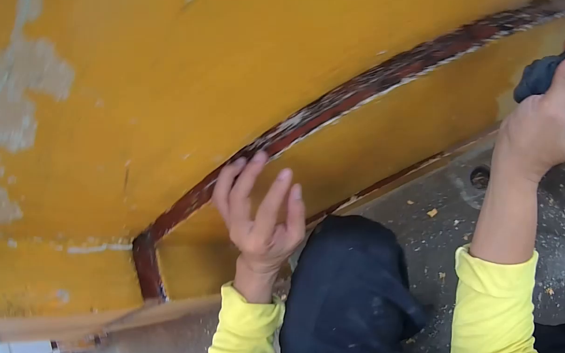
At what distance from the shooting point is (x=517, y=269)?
0.590ft

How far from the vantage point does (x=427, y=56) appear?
0.738 ft

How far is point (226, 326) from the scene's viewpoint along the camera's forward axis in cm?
33.1

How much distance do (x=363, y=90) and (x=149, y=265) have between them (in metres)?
0.38

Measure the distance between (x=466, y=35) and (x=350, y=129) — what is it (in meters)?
0.15

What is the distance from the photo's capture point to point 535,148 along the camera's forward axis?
0.462ft

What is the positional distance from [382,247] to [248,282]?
169mm

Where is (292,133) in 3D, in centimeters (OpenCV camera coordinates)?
(0.9, -4.3, 29.1)

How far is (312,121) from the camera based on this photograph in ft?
0.92

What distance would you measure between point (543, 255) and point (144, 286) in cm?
73.3

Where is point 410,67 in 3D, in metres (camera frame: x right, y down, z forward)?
(0.112, -0.105, 0.234)

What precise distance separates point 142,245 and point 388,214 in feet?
1.63

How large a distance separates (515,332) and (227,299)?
340mm

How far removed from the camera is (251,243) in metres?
0.29

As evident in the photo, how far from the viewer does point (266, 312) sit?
33.6cm

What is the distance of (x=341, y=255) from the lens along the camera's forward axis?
0.27 m

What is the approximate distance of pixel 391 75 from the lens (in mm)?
243

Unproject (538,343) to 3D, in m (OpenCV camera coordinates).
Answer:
(0.264, 0.177, 0.173)
